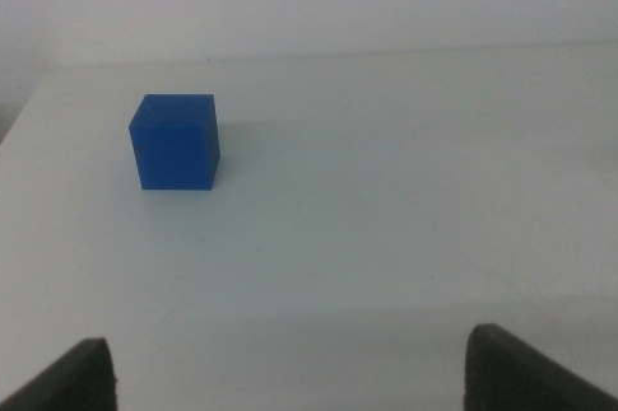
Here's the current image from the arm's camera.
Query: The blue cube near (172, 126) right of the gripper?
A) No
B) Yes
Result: A
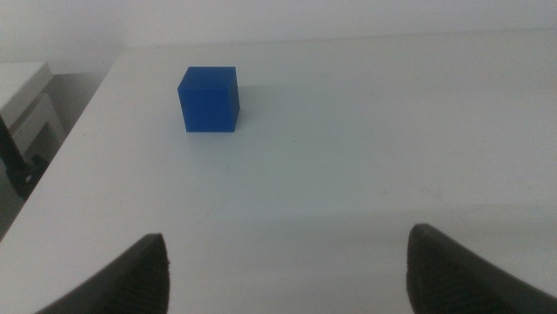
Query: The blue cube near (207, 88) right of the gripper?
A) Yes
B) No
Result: B
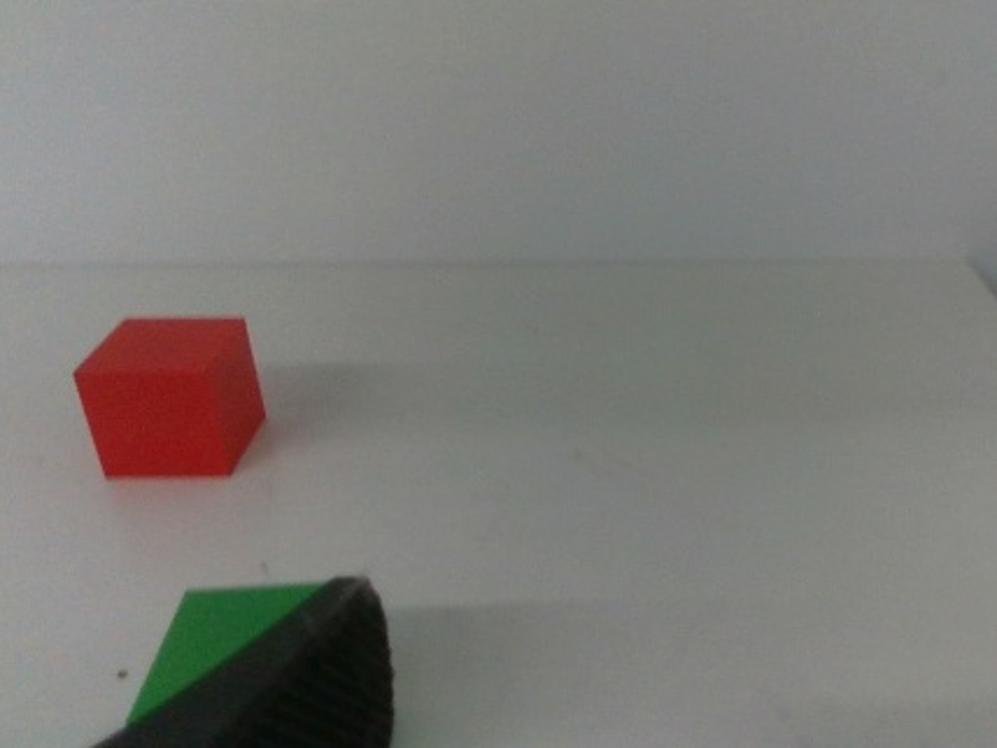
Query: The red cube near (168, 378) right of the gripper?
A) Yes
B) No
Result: B
